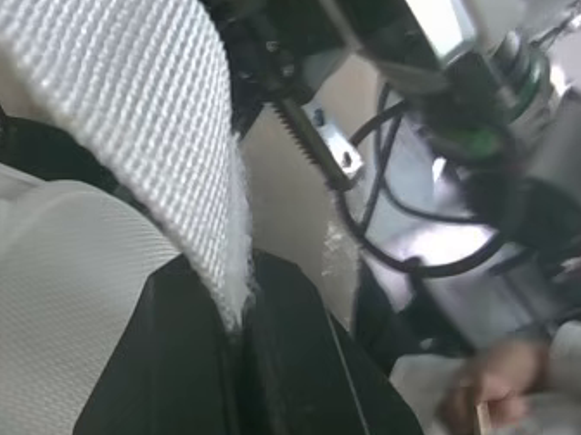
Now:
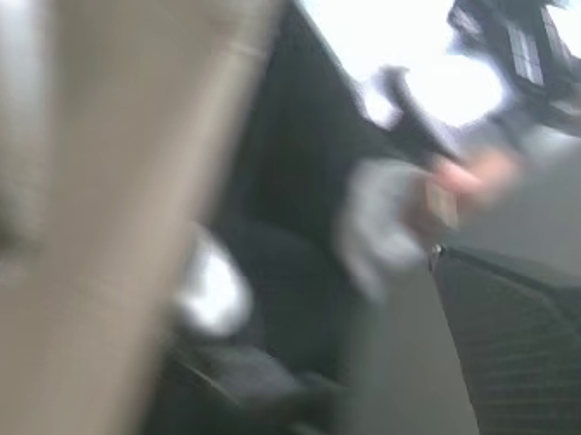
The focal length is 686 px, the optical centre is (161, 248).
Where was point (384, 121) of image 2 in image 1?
[408, 306]
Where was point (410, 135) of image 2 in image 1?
[433, 319]
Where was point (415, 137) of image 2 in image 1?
[438, 321]
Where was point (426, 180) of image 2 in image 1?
[454, 369]
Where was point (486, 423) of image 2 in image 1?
on the gripper
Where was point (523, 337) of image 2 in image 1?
on the gripper
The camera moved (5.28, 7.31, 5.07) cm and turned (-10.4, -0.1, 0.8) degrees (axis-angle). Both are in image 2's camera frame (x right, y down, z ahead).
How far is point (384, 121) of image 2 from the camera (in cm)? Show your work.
In image 1: (408, 306)
Lens distortion: small
Corrected for the turn = (408, 306) rotated by (10.4, 0.1, -0.8) degrees = (410, 178)
Parallax in y = 178 - 121 = 57 px
Pixels from centre = 178 - 248 = -70 px
Depth = (focal length × move down - pixels from centre × move ahead) / parallax = (686 × 7.31 - (-70) × 5.07) / 57 = (5014.66 - (-354.9)) / 57 = 5369.56 / 57 = 94.2 cm
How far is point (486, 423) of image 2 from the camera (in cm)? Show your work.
In image 1: it moves with the camera, so can't triangulate
Depth ≈ 9.0 cm
